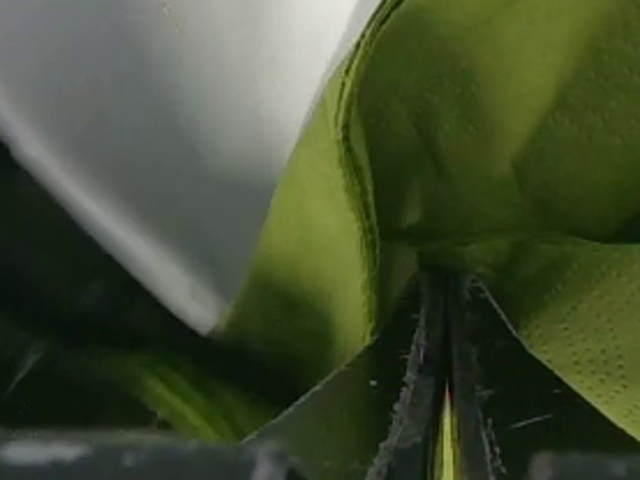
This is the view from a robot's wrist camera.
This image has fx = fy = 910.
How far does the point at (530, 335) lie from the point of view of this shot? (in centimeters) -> About 13.7 centimeters
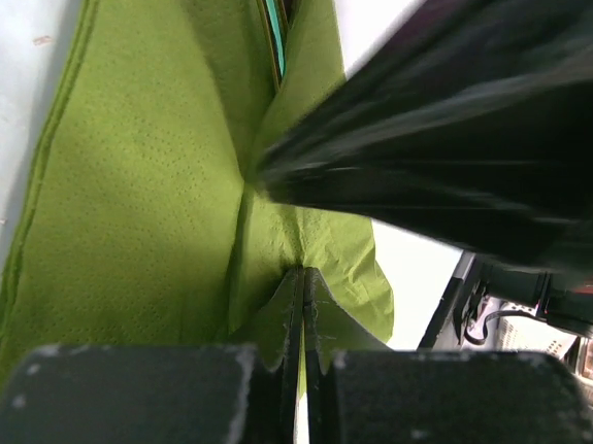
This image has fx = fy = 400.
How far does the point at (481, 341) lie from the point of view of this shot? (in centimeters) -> About 48.9 centimeters
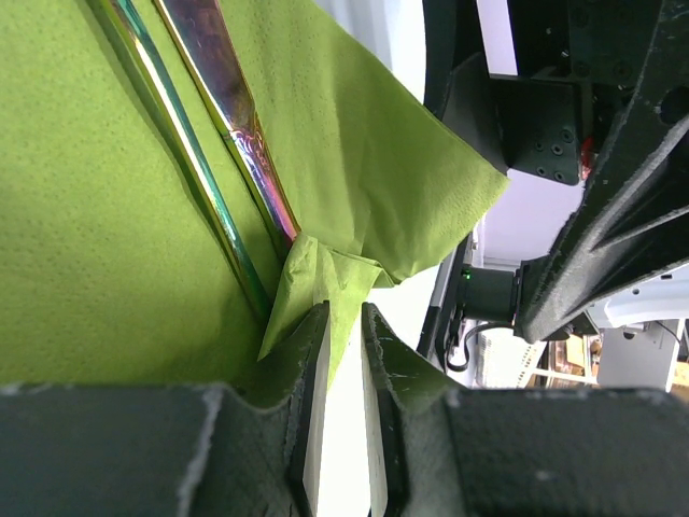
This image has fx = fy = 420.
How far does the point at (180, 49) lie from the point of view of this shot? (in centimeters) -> About 9.1 centimeters
